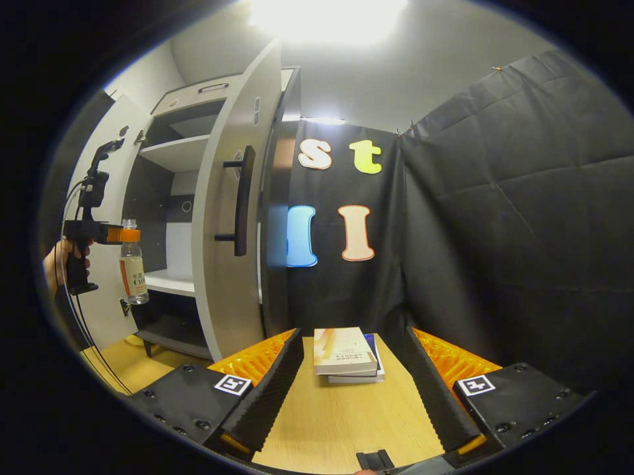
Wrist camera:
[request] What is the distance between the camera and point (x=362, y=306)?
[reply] Estimated at 101.9 cm.
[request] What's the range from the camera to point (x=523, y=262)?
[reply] The depth is 40.9 cm.
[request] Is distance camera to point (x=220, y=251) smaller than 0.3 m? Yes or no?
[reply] Yes
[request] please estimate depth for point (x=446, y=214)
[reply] Approximately 78.9 cm.
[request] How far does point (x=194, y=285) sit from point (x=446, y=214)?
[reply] roughly 93.2 cm
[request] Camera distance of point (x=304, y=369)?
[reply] Looks like 58.2 cm.
